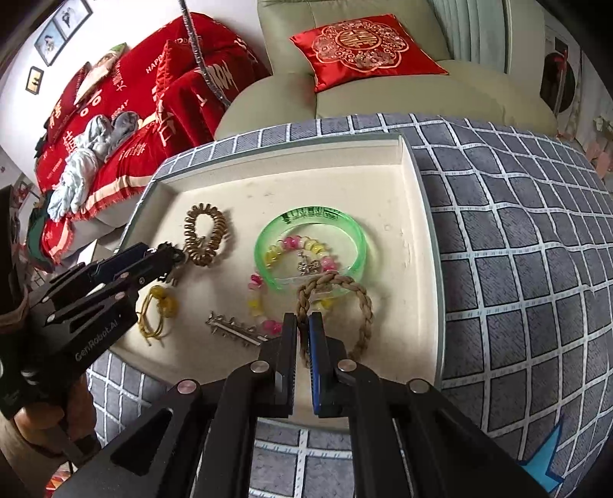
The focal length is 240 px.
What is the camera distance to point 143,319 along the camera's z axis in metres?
0.187

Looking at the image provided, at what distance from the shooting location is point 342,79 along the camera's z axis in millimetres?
504

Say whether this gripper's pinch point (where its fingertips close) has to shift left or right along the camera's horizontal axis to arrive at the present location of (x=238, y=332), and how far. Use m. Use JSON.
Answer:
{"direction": "left", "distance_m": 0.044}

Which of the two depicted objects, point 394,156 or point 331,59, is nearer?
point 394,156

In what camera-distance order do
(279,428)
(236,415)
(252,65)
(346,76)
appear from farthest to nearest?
1. (252,65)
2. (346,76)
3. (279,428)
4. (236,415)

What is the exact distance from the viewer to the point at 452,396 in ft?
0.341

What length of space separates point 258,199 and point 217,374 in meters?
0.157

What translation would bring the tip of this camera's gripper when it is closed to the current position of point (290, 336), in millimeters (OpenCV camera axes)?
(-5, -5, -33)

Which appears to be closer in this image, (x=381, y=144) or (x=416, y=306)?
(x=416, y=306)

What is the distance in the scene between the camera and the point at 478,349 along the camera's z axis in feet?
0.363

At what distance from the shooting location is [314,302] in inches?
5.84

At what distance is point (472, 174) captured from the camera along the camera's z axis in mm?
167

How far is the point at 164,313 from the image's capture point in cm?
17.9

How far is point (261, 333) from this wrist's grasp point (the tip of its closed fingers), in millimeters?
36

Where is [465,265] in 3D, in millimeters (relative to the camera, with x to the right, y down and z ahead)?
(117, 3, 138)

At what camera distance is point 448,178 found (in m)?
0.173

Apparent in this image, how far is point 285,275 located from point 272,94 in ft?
1.867

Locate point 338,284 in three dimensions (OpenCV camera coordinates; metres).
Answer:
(0.023, 0.014, 0.140)

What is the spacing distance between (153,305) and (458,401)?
0.260 metres

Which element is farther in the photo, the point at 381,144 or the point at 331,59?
the point at 331,59

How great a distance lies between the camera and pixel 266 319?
5.97 inches

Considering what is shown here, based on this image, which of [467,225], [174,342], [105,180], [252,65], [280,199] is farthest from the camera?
[252,65]

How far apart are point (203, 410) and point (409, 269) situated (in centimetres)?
14.4

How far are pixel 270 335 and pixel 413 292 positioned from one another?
9.7 cm

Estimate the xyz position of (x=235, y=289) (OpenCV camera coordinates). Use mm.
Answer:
(-49, 21, 177)

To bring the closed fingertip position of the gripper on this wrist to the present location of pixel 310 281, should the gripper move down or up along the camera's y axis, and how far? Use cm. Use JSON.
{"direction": "up", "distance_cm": 2.5}

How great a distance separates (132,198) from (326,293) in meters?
1.118
